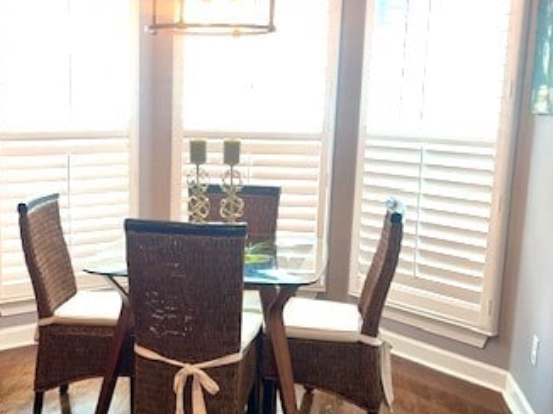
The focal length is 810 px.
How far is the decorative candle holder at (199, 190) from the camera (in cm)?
375.8
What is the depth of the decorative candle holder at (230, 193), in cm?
379.1
